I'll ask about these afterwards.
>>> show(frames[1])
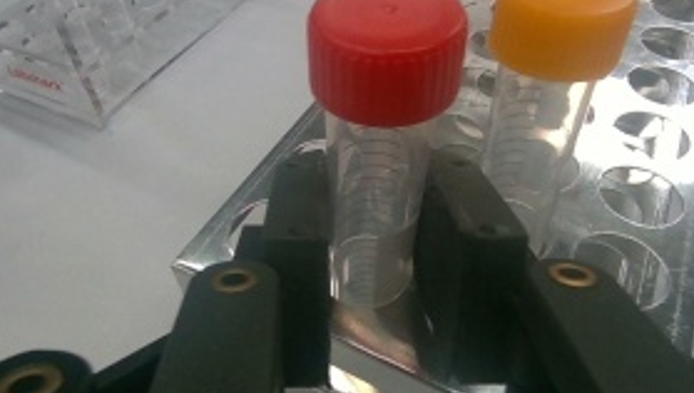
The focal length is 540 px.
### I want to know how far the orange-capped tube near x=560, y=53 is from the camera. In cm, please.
I'd say 8.2cm.

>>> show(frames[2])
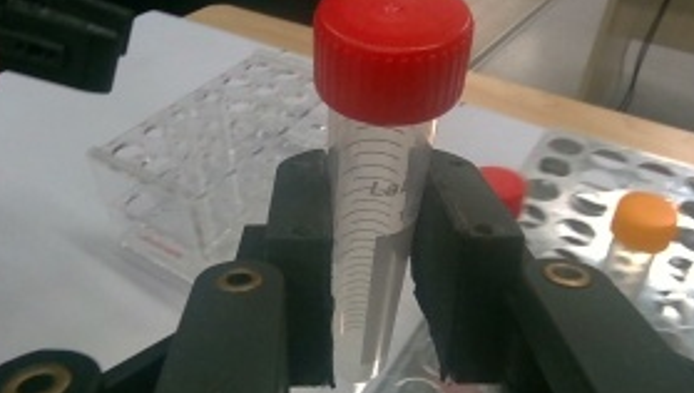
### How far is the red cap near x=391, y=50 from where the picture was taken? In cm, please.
I'd estimate 6.4cm.

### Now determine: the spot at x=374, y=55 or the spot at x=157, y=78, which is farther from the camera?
The farther one is the spot at x=157, y=78.

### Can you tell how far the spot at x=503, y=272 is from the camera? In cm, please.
7.9cm.

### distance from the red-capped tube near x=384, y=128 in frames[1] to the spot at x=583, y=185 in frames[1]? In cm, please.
8.0cm

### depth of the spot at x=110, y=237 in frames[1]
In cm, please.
Maybe 21.4cm.

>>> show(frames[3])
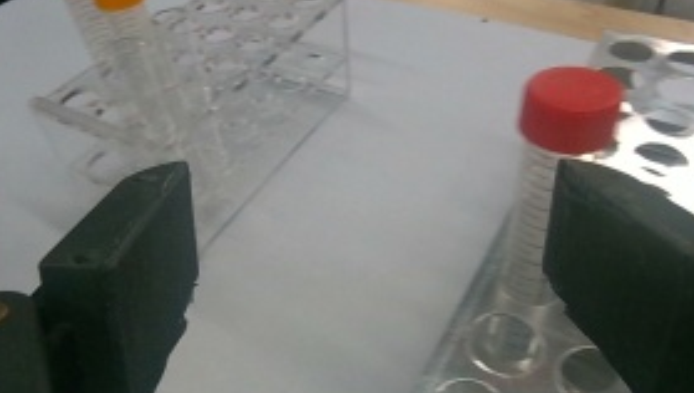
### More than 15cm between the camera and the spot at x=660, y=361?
no

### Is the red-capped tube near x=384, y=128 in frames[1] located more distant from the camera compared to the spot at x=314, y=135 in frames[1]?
no

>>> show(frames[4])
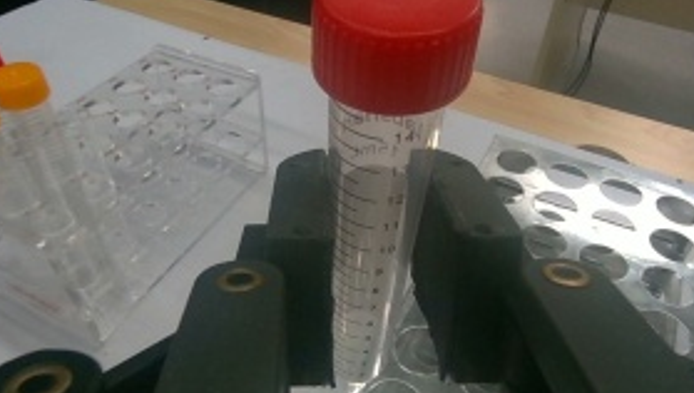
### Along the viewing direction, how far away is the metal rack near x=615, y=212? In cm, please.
I'd estimate 23.4cm.

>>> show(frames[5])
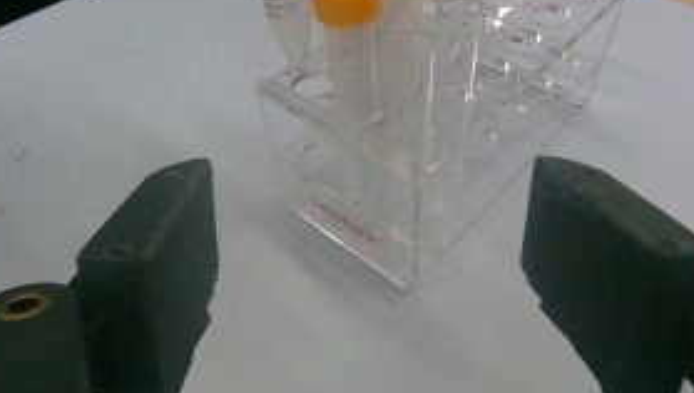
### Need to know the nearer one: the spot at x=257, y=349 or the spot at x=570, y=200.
That's the spot at x=570, y=200.

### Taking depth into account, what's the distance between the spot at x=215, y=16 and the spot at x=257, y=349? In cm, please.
Roughly 26.3cm in a straight line.

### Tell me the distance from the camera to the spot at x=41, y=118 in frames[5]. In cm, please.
It's about 32.1cm away.

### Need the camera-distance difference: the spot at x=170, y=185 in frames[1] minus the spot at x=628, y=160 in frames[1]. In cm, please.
Roughly 10.0cm farther from the camera.

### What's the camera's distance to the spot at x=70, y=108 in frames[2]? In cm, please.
Looks like 47.6cm.

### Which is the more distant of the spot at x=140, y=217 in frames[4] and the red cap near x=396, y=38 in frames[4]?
My answer is the spot at x=140, y=217 in frames[4].

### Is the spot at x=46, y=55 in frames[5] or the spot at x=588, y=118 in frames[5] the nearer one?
The spot at x=588, y=118 in frames[5] is closer.

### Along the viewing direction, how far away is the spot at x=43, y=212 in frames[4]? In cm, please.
The spot at x=43, y=212 in frames[4] sits about 22.9cm away.

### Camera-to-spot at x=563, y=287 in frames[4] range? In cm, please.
The camera is 7.1cm from the spot at x=563, y=287 in frames[4].

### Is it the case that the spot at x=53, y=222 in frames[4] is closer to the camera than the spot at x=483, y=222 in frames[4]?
no

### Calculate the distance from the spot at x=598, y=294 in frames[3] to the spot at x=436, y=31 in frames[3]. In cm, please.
It's about 34.8cm.

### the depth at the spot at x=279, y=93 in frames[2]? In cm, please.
I'd say 35.8cm.

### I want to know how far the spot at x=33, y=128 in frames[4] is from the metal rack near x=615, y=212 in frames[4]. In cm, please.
About 24.8cm.

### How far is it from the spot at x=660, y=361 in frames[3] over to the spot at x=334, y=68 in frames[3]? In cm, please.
Straight line: 27.1cm.

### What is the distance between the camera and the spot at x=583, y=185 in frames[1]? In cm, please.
The camera is 12.8cm from the spot at x=583, y=185 in frames[1].

